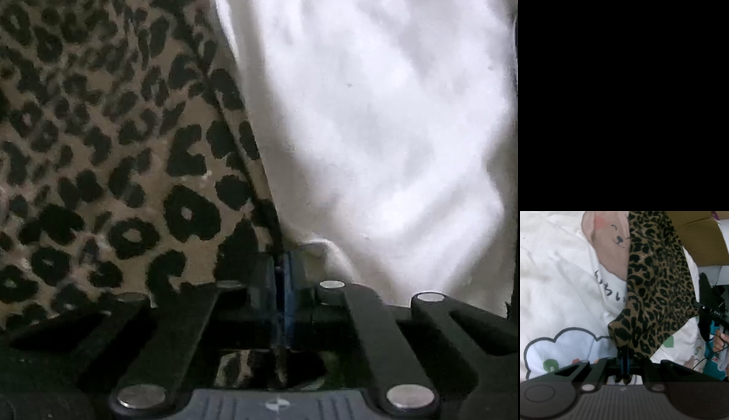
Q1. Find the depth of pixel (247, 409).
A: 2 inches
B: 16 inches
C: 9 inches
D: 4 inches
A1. A

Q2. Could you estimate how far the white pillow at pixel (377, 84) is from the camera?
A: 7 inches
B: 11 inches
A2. A

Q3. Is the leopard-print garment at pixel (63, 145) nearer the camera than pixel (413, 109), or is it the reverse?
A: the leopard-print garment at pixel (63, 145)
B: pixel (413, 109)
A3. B

